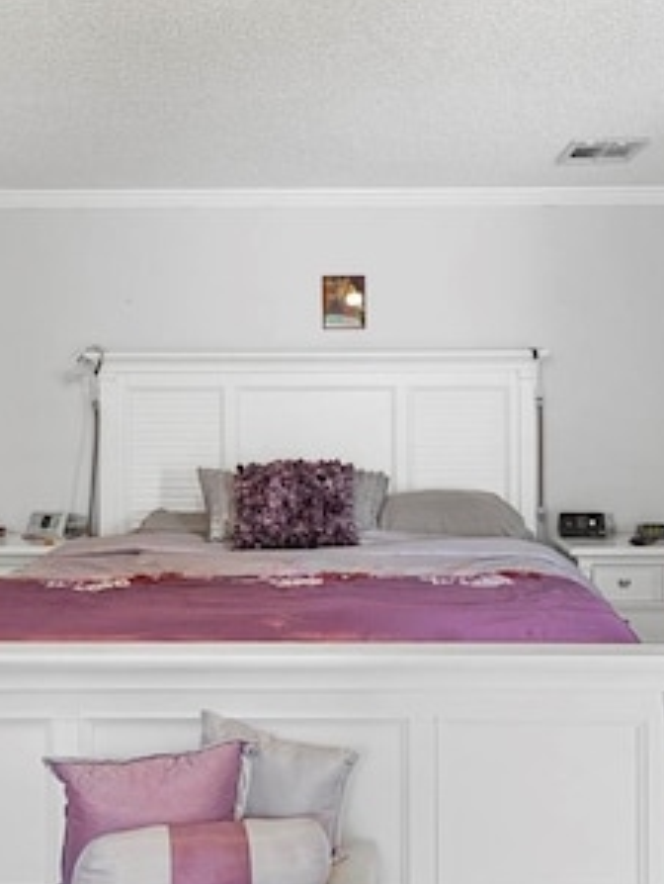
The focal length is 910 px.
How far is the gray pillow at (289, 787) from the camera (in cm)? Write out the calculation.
Endpoints: (201, 745), (348, 784)
Real span ≈ 30.9 cm
Span in the image = sqrt((348 - 201)^2 + (784 - 745)^2) = 152 px
Distance = focal length * real span / span in the image = 910 * 30.9 / 152 = 185.0 cm
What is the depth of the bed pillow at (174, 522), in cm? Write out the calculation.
Endpoints: (141, 520), (209, 523)
Real span ≈ 29.8 cm
Span in the image = sqrt((209 - 141)^2 + (523 - 520)^2) = 68 px
Distance = focal length * real span / span in the image = 910 * 29.8 / 68 = 398.8 cm
